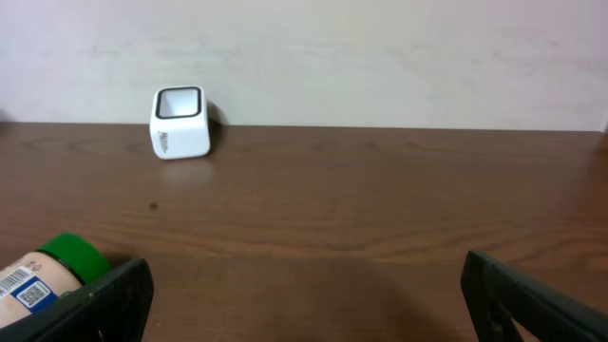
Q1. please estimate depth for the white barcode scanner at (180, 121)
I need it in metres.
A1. It's roughly 0.47 metres from the lens.

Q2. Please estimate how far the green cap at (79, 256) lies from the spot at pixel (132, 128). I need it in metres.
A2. Around 0.42 metres.

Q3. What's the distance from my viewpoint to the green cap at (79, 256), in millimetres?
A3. About 241 millimetres.

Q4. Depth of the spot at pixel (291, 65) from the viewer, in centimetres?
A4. 54 centimetres from the camera.

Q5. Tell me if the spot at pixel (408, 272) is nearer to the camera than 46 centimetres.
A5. yes

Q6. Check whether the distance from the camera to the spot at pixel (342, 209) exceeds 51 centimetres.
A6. no

